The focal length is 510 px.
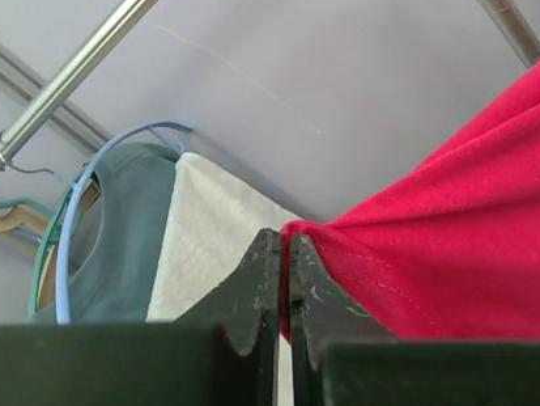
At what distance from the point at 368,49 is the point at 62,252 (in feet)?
1.389

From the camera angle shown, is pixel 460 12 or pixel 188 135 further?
pixel 188 135

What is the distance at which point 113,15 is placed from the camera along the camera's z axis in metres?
0.388

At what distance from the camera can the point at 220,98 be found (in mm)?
665

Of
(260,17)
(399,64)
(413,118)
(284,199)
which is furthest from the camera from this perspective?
(284,199)

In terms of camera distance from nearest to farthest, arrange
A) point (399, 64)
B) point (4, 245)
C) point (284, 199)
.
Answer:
point (4, 245)
point (399, 64)
point (284, 199)

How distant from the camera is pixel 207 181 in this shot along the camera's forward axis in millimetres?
636

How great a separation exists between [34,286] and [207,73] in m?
0.327

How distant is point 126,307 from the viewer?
49.9 cm

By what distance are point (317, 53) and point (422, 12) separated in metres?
0.137

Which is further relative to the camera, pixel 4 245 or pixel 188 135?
pixel 188 135

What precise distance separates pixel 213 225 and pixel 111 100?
0.219m

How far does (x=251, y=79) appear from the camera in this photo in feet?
2.130

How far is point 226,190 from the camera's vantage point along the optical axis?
0.656m

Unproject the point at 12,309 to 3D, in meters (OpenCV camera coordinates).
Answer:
(-0.236, 0.097, 0.484)

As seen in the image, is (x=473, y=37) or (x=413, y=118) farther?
(x=413, y=118)

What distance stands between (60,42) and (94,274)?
0.970 feet

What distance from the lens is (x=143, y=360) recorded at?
0.134ft

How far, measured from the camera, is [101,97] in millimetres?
660

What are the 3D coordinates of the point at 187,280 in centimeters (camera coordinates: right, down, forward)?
(-8.3, 7.8, 52.6)

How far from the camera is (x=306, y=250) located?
127 mm

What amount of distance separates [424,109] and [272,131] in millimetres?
211

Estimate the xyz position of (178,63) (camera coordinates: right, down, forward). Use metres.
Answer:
(-0.114, -0.174, 0.633)
